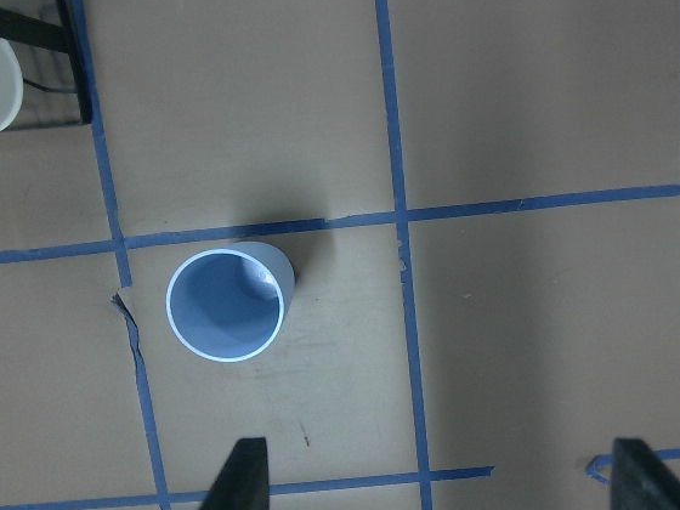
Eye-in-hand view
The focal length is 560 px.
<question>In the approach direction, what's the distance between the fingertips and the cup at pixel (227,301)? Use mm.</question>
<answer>301 millimetres</answer>
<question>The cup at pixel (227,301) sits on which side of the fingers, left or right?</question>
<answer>Left</answer>
